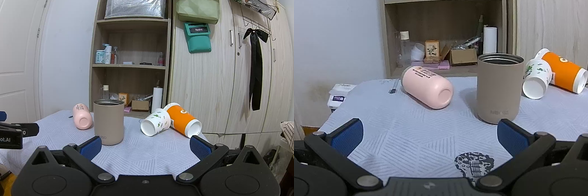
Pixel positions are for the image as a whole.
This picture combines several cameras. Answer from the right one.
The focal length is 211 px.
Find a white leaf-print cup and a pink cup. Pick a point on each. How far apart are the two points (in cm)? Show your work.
White leaf-print cup: at (536, 79), depth ≈ 38.9 cm
Pink cup: at (427, 88), depth ≈ 37.8 cm
Gap across the image ≈ 22.3 cm
Depth gap = 38.9 - 37.8 = 1.1 cm
Total distance = √(gap across the image² + depth gap²) = √(22.3² + 1.1²) = 22.3 cm
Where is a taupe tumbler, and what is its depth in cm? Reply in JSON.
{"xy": [499, 88], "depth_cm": 30.2}
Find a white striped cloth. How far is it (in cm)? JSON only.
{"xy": [425, 131], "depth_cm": 32.0}
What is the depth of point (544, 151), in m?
0.073
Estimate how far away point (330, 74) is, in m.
1.268
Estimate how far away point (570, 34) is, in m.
0.715
